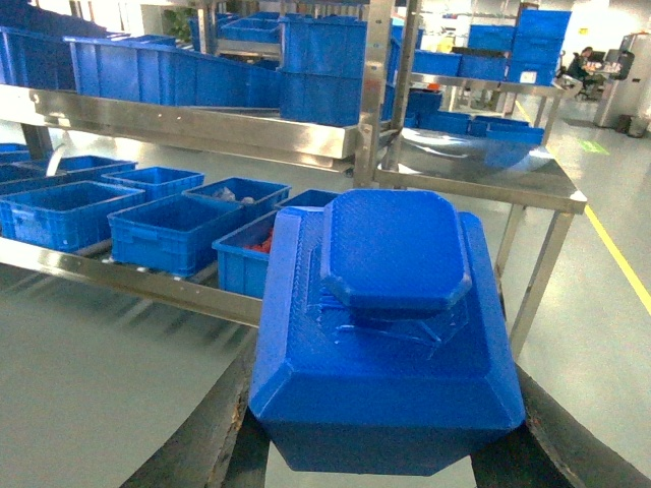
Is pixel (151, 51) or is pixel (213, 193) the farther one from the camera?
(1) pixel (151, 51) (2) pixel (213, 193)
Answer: (2)
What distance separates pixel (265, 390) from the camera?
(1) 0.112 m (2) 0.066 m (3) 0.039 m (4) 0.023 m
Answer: (2)
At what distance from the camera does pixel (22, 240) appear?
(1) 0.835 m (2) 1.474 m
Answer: (2)
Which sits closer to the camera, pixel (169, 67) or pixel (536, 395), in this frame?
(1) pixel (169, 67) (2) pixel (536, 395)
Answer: (2)
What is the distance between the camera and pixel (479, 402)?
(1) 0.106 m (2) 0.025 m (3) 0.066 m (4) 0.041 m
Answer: (3)
